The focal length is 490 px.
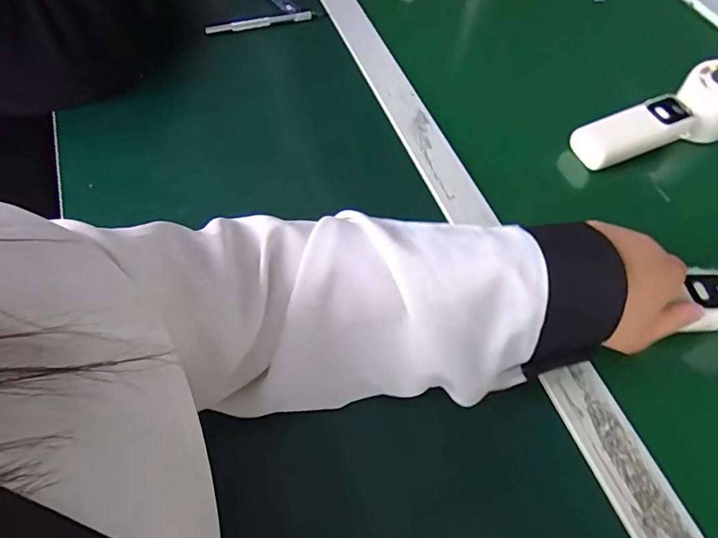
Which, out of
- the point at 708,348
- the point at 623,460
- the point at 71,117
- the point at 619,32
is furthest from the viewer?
the point at 619,32

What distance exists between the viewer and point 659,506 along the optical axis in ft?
1.030

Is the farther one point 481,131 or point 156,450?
point 481,131

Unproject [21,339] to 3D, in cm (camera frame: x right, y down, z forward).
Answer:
(-11.5, 2.4, 16.4)

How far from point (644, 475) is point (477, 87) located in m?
1.110

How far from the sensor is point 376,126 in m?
0.665

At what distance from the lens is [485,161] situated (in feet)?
4.617

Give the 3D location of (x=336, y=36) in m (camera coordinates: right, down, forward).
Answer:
(-0.026, -0.273, 0.567)

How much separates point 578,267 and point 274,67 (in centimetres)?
42.3

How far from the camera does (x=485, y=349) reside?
0.295m

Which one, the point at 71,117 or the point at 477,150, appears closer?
the point at 71,117

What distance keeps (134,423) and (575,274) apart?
0.250 m

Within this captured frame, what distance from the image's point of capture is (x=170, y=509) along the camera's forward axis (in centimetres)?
21.1

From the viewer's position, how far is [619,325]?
311 millimetres

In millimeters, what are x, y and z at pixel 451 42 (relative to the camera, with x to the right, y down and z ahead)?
(217, -535, 1155)

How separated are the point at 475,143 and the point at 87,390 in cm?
133.0

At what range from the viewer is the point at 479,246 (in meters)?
0.305

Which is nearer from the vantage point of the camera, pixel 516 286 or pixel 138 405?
pixel 138 405

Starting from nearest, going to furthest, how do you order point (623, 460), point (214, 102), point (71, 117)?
point (623, 460)
point (71, 117)
point (214, 102)

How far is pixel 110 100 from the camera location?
467 millimetres

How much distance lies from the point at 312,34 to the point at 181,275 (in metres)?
0.415

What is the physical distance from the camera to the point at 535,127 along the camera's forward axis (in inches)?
51.55

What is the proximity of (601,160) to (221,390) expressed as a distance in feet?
1.240
